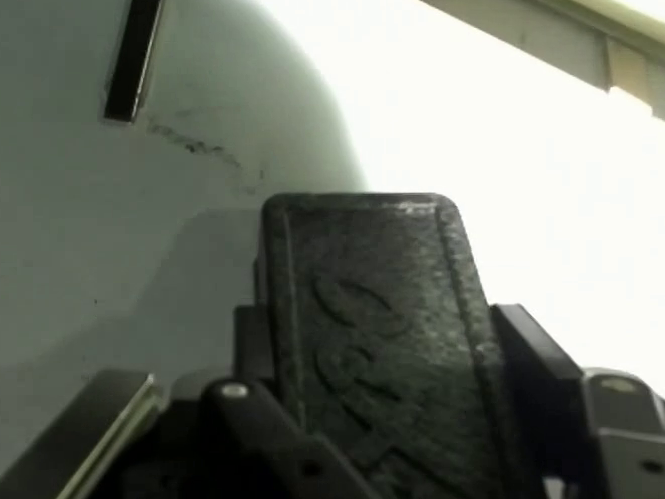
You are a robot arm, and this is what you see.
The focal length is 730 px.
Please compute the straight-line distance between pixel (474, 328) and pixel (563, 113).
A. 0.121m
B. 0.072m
B. 0.072m
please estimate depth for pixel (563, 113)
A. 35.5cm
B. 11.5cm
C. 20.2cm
C. 20.2cm
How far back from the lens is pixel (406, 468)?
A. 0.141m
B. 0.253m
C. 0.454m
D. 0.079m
A. 0.141m
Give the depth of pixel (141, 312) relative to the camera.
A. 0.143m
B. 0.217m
B. 0.217m
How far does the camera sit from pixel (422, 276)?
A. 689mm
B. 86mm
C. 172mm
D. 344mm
C. 172mm
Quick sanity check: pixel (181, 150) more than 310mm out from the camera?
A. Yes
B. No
B. No
